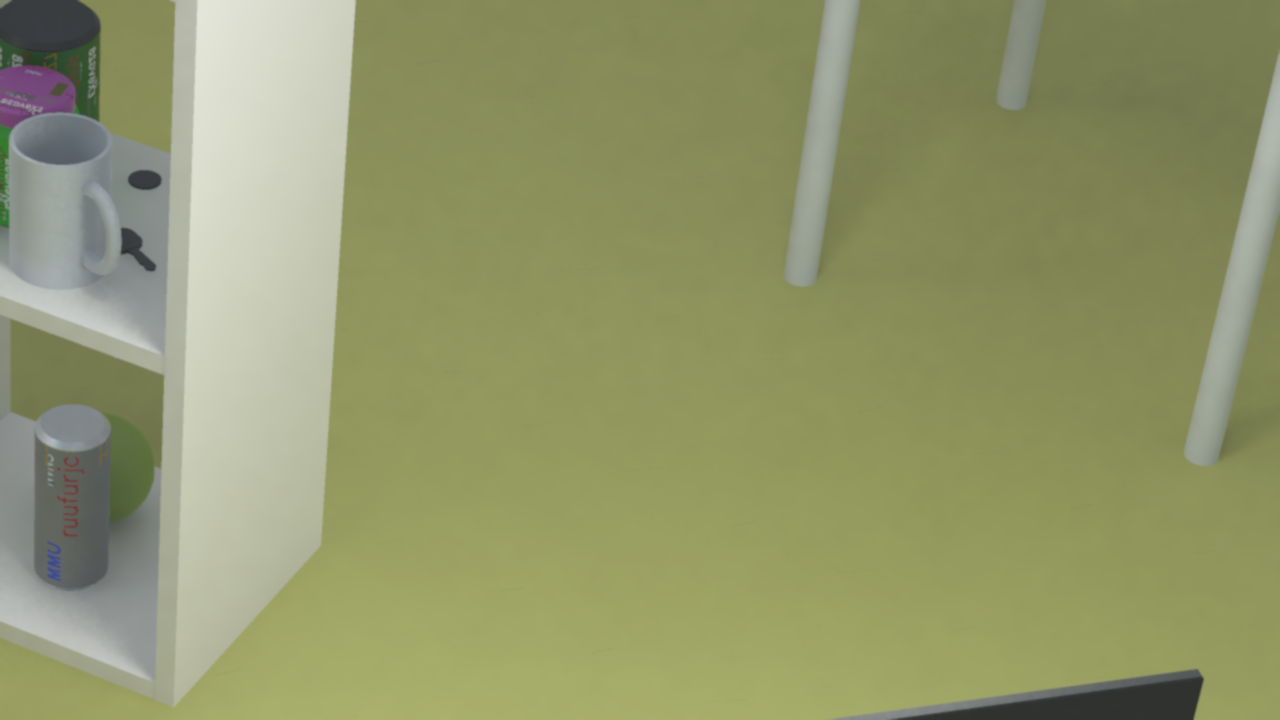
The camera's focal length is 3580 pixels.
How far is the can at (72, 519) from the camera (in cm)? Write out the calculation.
Actual size ≈ 13.9 cm
Edges: (72, 404), (72, 589)
Apparent size = 589 - 404 = 185 px
Depth = focal length × actual size / apparent size = 3580 × 13.9 / 185 = 269.0 cm
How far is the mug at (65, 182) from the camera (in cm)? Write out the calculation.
Actual size ≈ 11.8 cm
Edges: (65, 113), (65, 289)
Apparent size = 289 - 113 = 176 px
Depth = focal length × actual size / apparent size = 3580 × 11.8 / 176 = 240.0 cm
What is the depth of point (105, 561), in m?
2.583
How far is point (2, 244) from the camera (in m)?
2.429
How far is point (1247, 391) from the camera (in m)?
2.961
